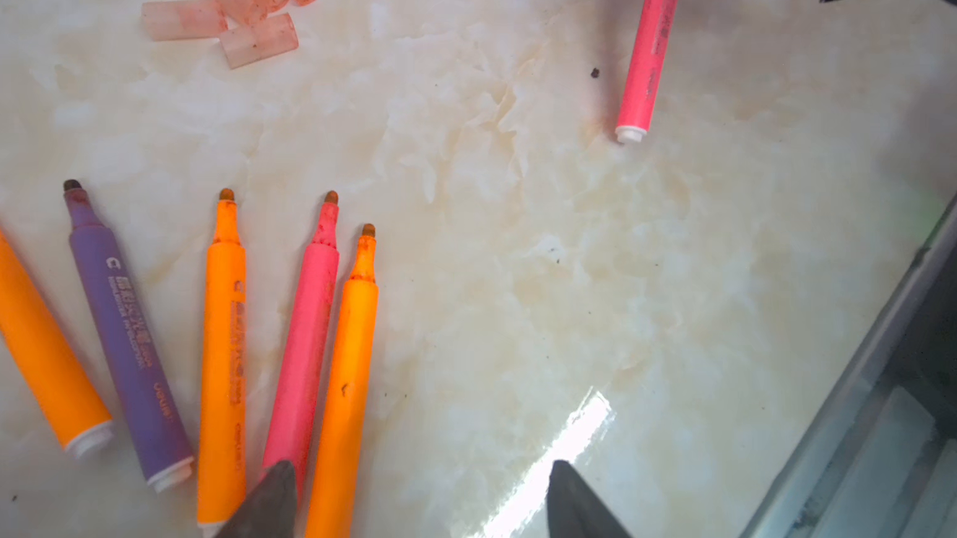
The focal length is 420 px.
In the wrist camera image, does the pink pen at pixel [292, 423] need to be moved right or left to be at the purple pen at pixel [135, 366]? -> left
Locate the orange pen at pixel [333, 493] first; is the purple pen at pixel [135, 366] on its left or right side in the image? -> left
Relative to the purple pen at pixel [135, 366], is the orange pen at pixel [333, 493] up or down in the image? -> down
